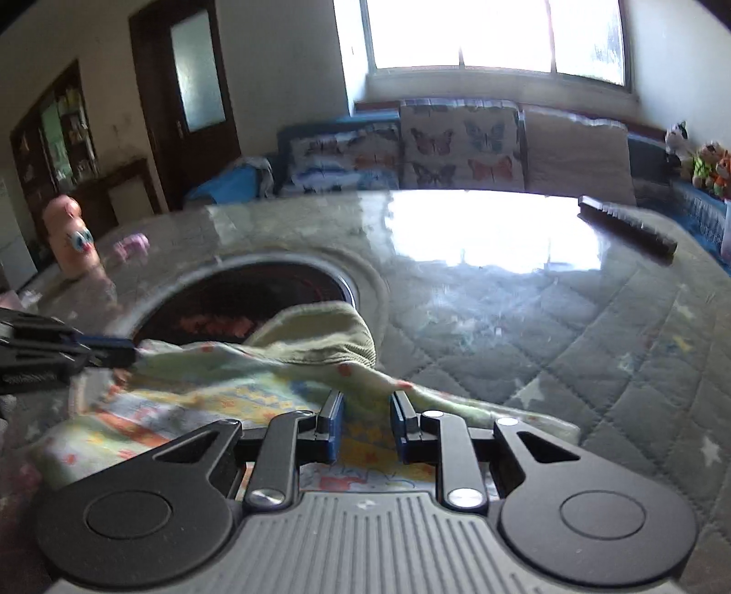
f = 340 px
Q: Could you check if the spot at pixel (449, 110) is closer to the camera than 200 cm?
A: yes
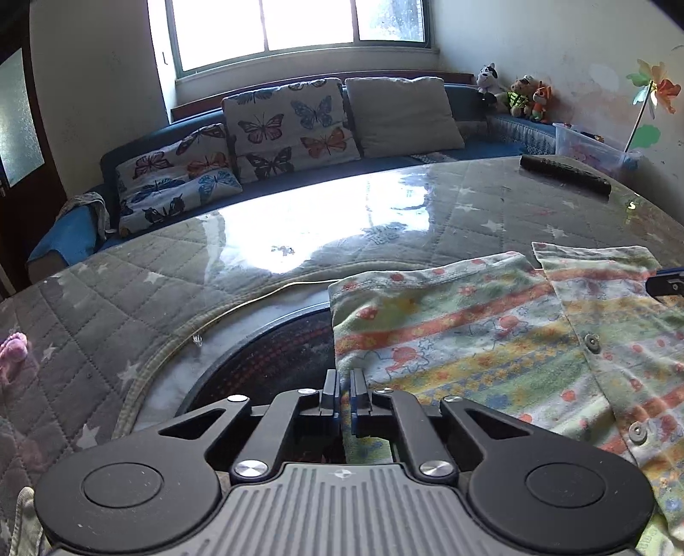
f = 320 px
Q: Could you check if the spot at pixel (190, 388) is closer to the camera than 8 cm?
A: no
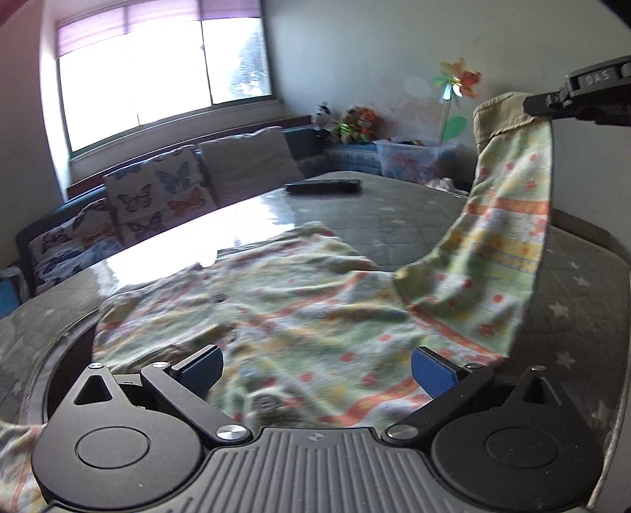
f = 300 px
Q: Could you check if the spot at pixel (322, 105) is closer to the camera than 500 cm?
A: yes
